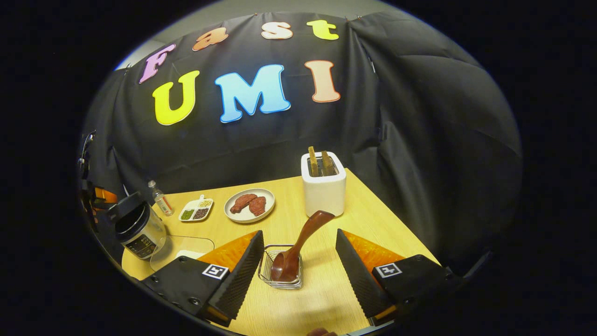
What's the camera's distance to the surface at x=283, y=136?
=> About 0.724 metres from the camera.
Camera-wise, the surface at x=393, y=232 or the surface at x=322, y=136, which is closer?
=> That's the surface at x=393, y=232.
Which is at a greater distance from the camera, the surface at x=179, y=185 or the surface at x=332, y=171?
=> The more distant is the surface at x=179, y=185.
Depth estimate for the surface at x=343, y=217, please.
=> Approximately 0.421 metres.
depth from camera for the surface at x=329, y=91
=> Looks like 0.698 metres.
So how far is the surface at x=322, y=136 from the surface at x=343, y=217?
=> I get 0.511 metres.
